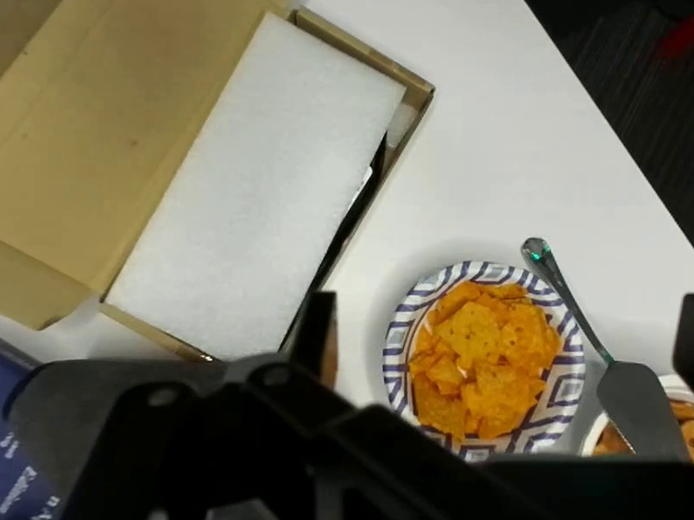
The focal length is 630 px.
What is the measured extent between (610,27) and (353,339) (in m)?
1.312

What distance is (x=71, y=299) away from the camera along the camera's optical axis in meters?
0.408

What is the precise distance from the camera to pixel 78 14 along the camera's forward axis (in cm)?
41.3

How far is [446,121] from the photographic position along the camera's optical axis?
49.8cm

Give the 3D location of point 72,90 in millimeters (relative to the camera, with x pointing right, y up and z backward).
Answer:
(-174, 109, -412)

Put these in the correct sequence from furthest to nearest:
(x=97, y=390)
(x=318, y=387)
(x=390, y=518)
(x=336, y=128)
(x=336, y=128)
(x=97, y=390)
(x=318, y=387)
(x=390, y=518)

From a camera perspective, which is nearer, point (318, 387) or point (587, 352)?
point (318, 387)

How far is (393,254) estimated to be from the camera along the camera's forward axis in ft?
1.595

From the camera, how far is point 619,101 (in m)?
1.442

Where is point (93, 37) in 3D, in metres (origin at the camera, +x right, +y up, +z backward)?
(-0.163, 0.144, -0.416)

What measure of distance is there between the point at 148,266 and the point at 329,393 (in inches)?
13.41

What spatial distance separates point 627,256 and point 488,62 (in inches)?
7.59

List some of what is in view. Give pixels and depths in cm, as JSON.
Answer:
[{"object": "spatula", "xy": [638, 408], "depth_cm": 42.0}, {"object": "open cardboard box", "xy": [78, 111], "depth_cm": 41.2}, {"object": "bowl", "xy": [565, 391], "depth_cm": 45.2}]

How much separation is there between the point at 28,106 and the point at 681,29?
5.030 ft

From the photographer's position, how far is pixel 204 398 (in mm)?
117

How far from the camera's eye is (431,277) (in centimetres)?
45.4

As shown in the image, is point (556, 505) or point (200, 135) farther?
point (200, 135)

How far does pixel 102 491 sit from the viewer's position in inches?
3.51
